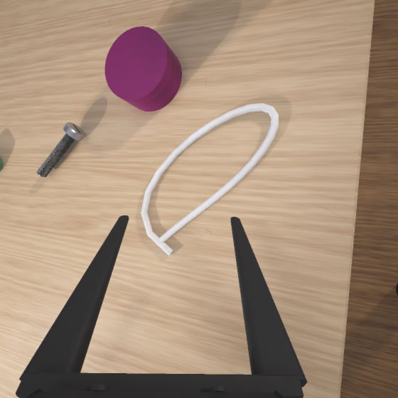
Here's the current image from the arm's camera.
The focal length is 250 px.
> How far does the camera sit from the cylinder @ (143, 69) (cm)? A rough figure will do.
19 cm
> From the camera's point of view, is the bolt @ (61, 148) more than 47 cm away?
no
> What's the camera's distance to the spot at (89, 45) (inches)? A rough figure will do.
10 in
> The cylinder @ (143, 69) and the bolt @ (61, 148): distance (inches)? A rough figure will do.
4 in
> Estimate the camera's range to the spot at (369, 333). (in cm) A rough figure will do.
87 cm
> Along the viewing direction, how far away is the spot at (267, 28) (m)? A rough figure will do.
0.19 m
